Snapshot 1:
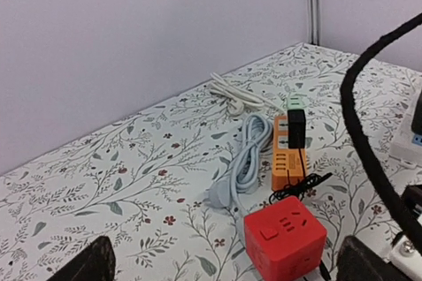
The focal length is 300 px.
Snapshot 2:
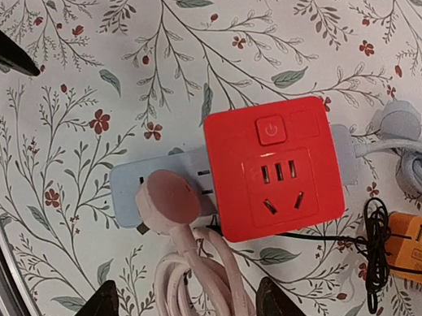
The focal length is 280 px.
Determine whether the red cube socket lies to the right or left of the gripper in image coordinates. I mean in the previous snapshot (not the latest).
right
